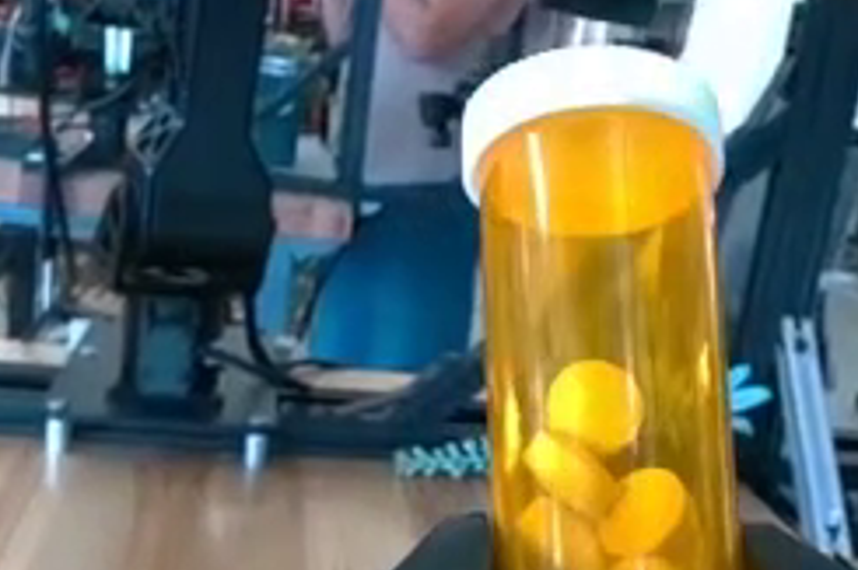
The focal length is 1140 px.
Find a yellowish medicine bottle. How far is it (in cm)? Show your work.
Position in the image: (586, 127)
Edges: (487, 406), (725, 393)
Apparent size = √((725 - 487)² + (406 - 393)²) = 238 px
True size ≈ 2.2 cm
Depth = focal length · true size / apparent size = 1140 · 2.2 / 238 = 10.5 cm
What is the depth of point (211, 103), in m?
0.603
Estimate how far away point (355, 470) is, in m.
0.660
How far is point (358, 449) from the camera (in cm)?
67.7
